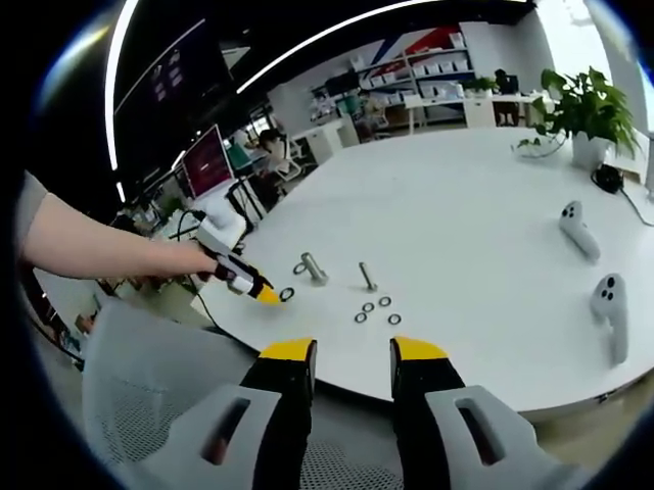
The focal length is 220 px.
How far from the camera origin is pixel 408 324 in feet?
0.907

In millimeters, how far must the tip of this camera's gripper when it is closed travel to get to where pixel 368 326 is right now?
183

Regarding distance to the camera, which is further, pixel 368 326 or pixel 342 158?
pixel 342 158

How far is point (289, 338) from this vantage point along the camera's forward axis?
1.076 feet

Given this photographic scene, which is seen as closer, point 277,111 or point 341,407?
point 341,407

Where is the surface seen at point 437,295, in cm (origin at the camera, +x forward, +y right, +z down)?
(29.2, 13.8, 7.4)

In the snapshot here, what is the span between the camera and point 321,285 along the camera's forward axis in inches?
15.77

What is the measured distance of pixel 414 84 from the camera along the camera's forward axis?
3893 millimetres

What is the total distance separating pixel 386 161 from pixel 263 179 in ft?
8.011

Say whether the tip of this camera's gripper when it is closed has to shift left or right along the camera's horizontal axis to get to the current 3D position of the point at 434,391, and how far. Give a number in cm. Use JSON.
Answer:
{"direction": "right", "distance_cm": 2.1}

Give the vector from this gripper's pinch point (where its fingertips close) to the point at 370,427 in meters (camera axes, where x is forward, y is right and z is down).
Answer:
(0.055, 0.019, 0.155)

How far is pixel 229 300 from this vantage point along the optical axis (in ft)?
1.548

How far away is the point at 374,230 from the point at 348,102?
405.6 centimetres

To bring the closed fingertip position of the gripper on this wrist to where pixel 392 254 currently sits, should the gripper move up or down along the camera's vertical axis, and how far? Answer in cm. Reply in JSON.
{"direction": "up", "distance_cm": 3.8}

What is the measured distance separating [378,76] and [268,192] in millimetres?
4197

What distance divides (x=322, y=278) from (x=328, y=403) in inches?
8.94

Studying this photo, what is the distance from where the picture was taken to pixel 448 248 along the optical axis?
0.354 metres

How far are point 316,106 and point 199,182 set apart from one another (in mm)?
5036

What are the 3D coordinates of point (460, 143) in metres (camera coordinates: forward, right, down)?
(0.733, 0.483, -0.423)

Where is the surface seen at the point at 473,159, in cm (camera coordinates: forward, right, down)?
(58.5, 43.0, -28.4)

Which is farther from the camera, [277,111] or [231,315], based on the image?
[277,111]

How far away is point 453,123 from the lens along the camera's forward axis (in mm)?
3745

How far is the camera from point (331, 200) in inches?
27.19

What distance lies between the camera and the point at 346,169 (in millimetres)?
894

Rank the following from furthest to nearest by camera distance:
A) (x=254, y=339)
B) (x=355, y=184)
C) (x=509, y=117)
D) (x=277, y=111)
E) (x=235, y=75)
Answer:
(x=277, y=111)
(x=235, y=75)
(x=509, y=117)
(x=355, y=184)
(x=254, y=339)

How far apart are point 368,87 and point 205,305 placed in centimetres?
591.2

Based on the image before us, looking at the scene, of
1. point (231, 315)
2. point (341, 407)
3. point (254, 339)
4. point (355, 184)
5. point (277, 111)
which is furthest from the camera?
point (277, 111)
